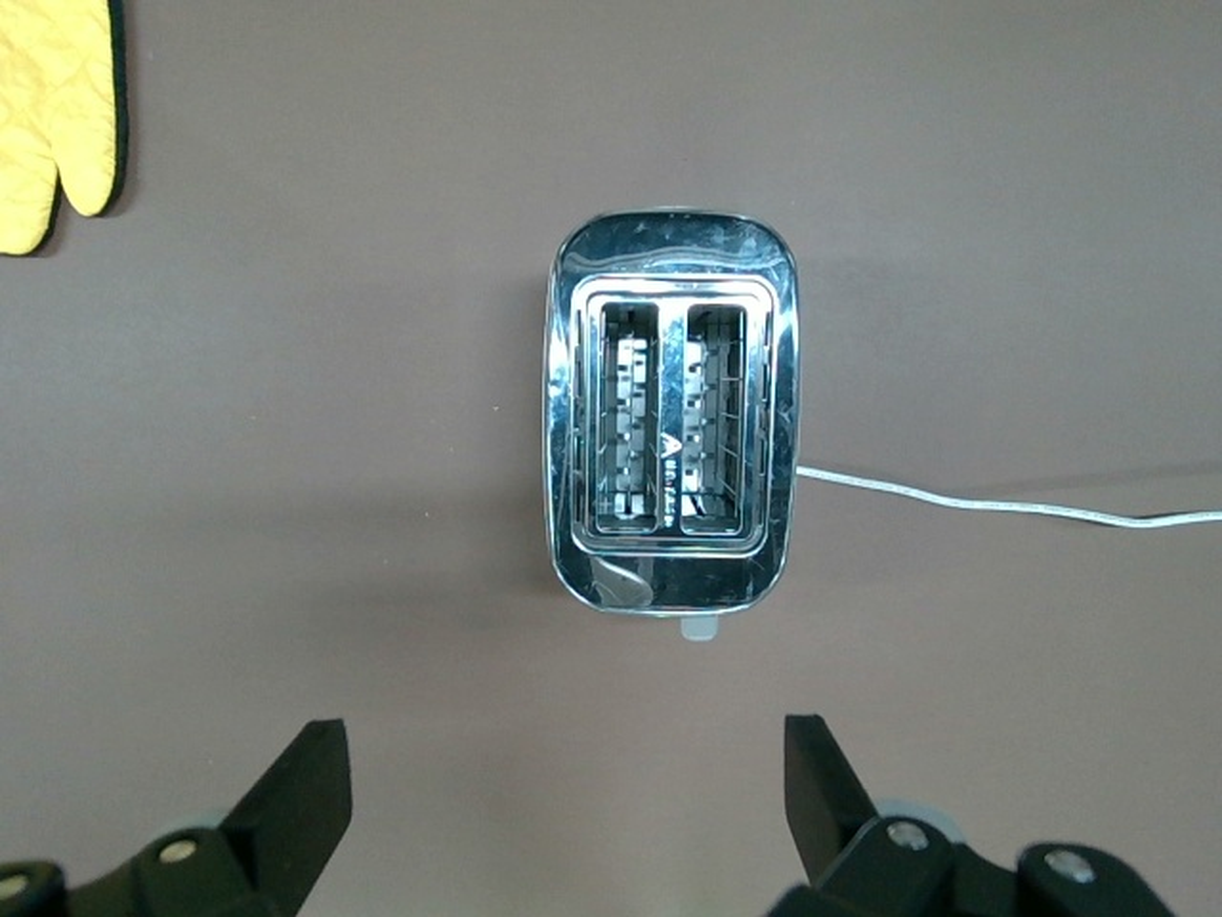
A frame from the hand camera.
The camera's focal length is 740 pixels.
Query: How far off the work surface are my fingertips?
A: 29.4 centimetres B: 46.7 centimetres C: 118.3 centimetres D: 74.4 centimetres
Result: B
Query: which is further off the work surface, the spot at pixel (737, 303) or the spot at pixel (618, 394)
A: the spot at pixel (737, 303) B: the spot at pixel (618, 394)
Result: A
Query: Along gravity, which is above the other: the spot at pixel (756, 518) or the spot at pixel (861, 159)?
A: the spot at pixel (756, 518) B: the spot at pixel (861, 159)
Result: A
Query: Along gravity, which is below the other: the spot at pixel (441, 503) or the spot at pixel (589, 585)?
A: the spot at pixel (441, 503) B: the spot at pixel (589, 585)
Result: A
